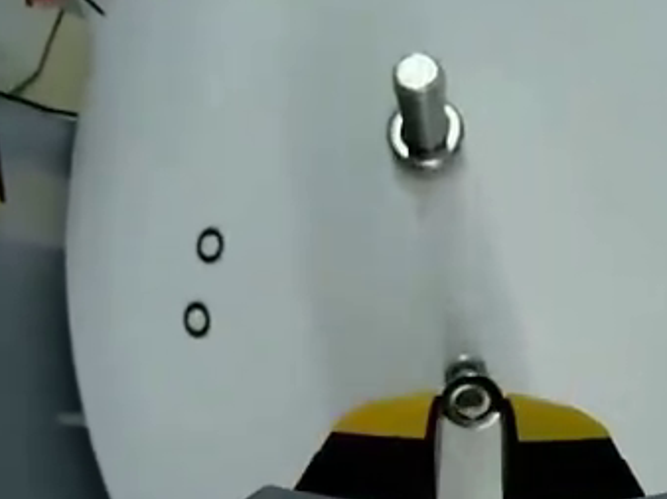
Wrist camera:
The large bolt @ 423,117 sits 15.6 cm from the camera.
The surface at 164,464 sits 21.4 cm from the camera.
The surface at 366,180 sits 20.7 cm from the camera.
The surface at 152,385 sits 22.3 cm from the camera.
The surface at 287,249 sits 21.2 cm from the camera.
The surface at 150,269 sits 23.6 cm from the camera.
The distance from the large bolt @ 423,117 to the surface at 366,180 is 5.7 cm.
